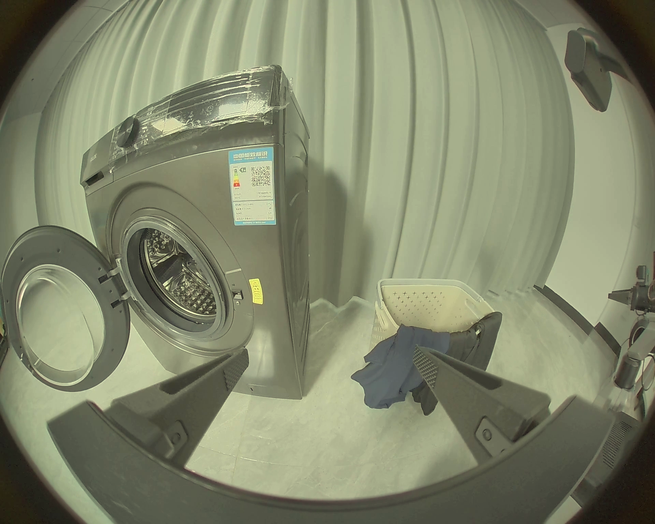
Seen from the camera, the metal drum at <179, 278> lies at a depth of 57 cm.
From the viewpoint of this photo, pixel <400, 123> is 60 cm away.
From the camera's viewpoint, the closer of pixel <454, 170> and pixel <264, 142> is pixel <264, 142>.
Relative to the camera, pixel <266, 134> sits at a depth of 20 cm.
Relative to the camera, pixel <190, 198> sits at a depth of 23 cm.
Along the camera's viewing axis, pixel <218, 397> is 6 cm out.
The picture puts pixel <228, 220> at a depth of 25 cm.
